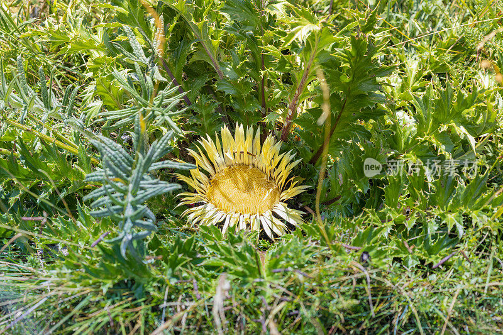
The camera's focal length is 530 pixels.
**Question:** Need the farther of the point at (444, 175) and the golden flower disc @ (241, 183) from the camera.
**Answer:** the golden flower disc @ (241, 183)

**Question:** What distance separates the green plant stem @ (297, 96) from the camera? In inches, please.
**Answer:** 16.3 in

**Question:** Which one is farther, camera-wise: the point at (223, 189) or the point at (126, 280)?
**Answer:** the point at (223, 189)

**Question:** Roughly how far is the golden flower disc @ (241, 183) from the green plant stem @ (297, 96) in the actual scene? In inches, please.
**Answer:** 3.4 in

**Question:** In this picture, how far from the camera is the point at (367, 29)? In inches, please.
**Answer:** 14.6 in

**Question:** How far do you reckon the point at (367, 29) is from the point at (444, 175)? In inches, please.
**Answer:** 4.6 in

**Question:** distance the point at (126, 280) and the point at (223, 189)
In inches, please.
**Answer:** 5.3 in

